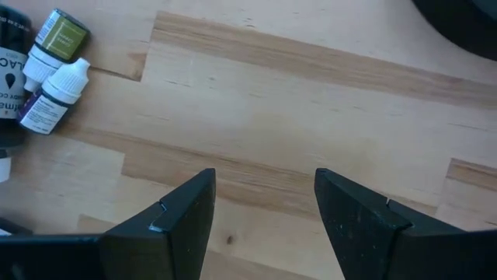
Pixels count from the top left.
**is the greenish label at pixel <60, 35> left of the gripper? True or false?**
true

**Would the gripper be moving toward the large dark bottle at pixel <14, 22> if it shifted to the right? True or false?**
false

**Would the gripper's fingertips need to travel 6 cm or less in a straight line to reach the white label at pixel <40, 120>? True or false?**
false

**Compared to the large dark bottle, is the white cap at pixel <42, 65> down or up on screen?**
down

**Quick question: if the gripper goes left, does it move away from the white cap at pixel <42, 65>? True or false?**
false

